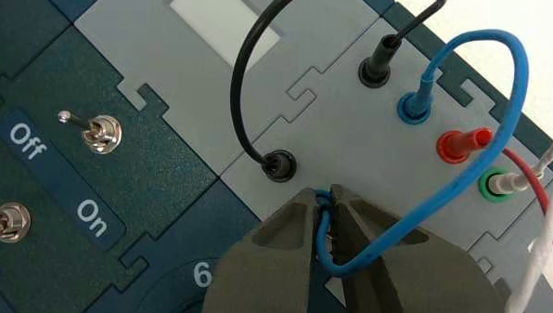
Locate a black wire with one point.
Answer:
(259, 27)

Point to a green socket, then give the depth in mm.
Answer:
(484, 189), 156 mm

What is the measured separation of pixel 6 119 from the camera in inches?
7.14

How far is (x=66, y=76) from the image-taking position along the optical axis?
180 millimetres

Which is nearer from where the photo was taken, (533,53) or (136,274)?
(136,274)

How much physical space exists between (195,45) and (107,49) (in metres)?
0.040

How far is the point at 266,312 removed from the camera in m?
0.071

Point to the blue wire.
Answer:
(518,86)

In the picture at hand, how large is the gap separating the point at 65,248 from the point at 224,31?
11.5 cm

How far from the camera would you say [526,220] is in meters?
0.155

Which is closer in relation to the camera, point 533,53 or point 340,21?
point 340,21

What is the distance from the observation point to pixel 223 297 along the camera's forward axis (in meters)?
0.073

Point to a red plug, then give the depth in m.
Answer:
(461, 144), 0.147 m

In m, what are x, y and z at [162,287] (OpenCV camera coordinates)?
(-0.046, 0.053, 0.168)

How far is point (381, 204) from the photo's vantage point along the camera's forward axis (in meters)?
0.162

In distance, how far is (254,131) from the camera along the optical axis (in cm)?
16.9

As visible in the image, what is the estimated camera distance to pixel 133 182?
6.81 inches

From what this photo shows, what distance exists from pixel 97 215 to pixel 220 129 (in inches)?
2.48

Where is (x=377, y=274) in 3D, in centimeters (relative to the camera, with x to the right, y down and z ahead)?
(2.2, 2.5, 8.5)

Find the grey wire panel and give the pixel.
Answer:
[346,133]

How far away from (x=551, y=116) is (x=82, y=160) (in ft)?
0.861
